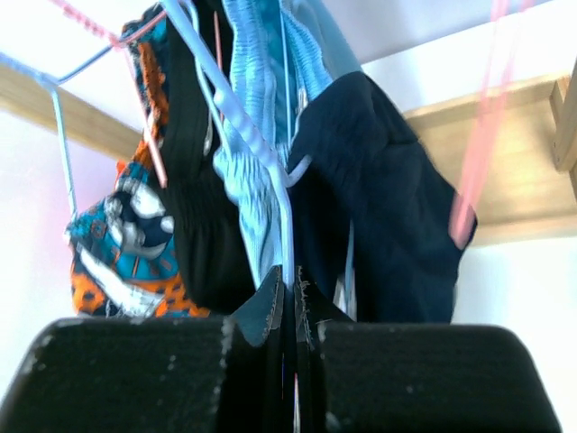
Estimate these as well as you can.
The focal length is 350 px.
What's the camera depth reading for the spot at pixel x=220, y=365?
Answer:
3.3 cm.
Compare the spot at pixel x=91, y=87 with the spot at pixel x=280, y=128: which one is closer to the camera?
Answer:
The spot at pixel x=280, y=128.
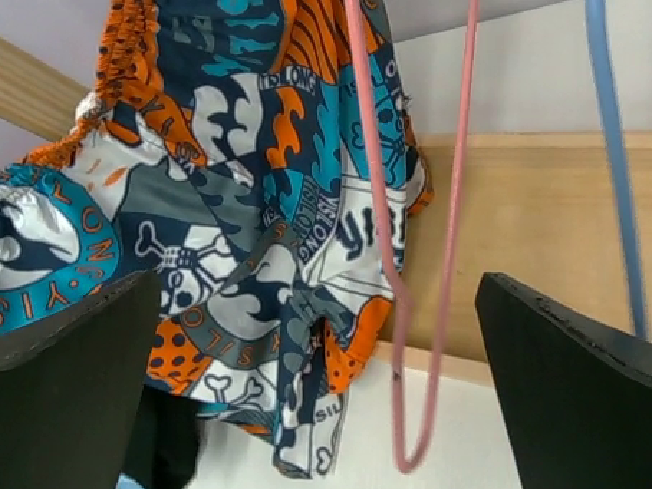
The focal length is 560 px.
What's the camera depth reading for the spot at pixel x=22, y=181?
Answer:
35.4 cm.
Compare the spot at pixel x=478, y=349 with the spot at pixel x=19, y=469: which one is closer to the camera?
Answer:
The spot at pixel x=19, y=469.
